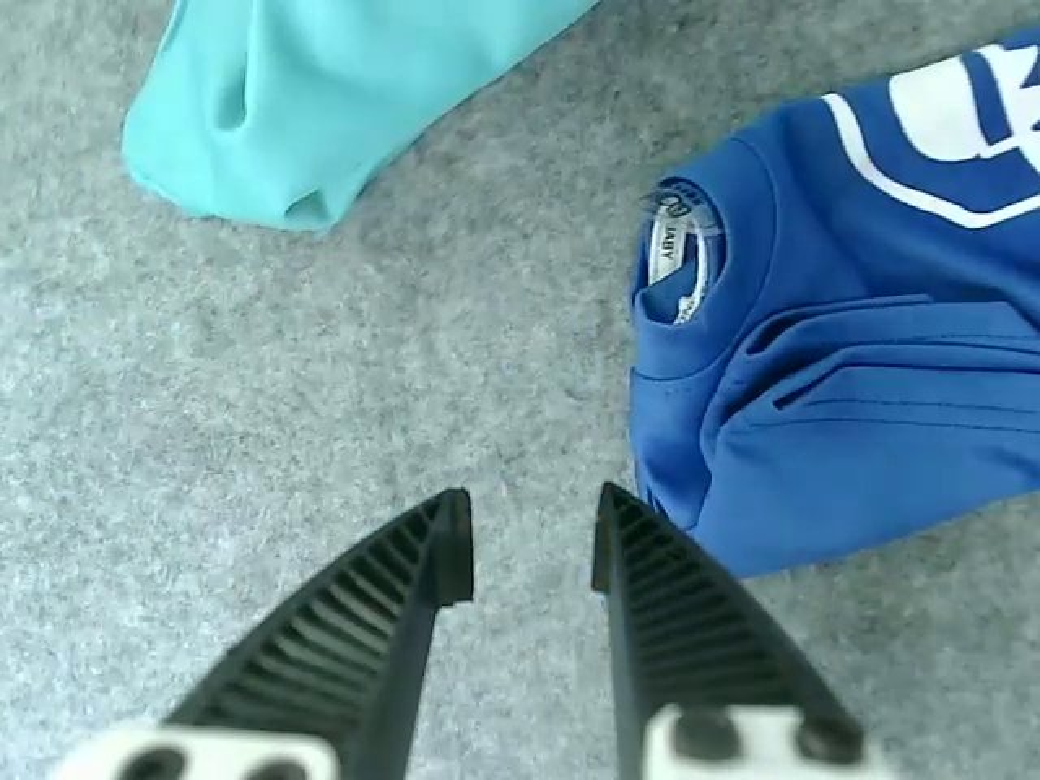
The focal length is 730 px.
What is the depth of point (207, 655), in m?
0.273
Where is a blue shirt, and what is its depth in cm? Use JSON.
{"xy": [836, 299], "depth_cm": 21.4}
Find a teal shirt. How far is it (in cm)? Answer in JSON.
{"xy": [272, 104], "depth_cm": 18.7}
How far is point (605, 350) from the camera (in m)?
0.243
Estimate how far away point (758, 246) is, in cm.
20.4
